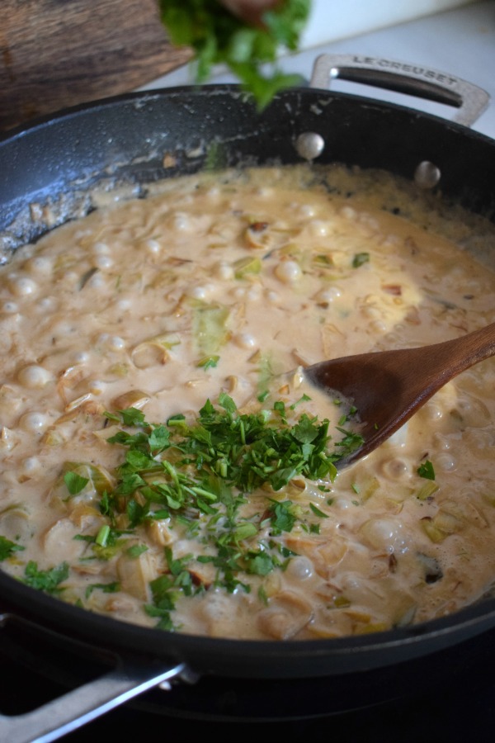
(1) how long is the metal skillet handle seen at x=404, y=81
Reply in plain English.
Solution: The maximum extent of the metal skillet handle seen at x=404, y=81 is roughly 9.9cm.
(2) The green parsley leaf seen at x=45, y=577, length end to end? Reply in plain English.
Solution: The estimated length of the green parsley leaf seen at x=45, y=577 is 1.8cm.
(3) Depth-wise, the green parsley leaf seen at x=45, y=577 or the metal skillet handle seen at x=404, y=81: which comes first? Reply in plain English.
Solution: From the camera's viewpoint, the closer of the green parsley leaf seen at x=45, y=577 and the metal skillet handle seen at x=404, y=81 is the green parsley leaf.
